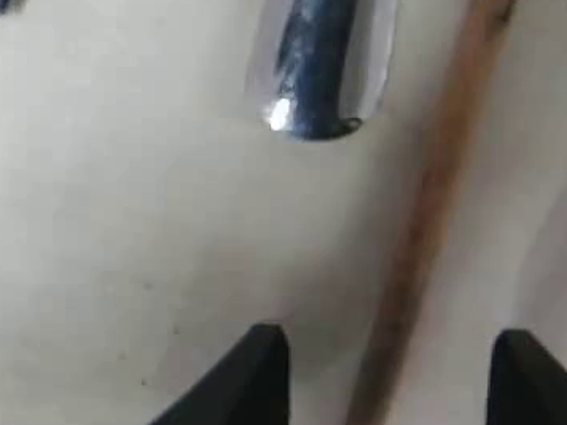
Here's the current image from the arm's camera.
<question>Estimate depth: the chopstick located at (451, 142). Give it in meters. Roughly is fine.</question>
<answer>0.12</answer>
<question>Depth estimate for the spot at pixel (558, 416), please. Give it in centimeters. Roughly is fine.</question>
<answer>9</answer>
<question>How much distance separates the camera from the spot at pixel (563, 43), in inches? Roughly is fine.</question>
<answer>4</answer>
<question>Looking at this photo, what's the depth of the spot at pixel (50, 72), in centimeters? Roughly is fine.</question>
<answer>12</answer>
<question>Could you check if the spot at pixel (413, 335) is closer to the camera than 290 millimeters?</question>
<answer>yes</answer>
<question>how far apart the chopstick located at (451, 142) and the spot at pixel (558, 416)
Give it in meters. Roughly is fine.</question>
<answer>0.05</answer>
